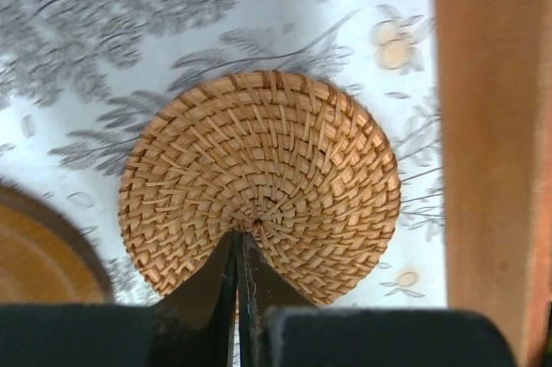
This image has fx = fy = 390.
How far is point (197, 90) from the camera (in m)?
0.129
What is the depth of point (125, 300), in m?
0.167
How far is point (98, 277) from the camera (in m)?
0.157
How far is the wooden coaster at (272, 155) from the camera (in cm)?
14.4
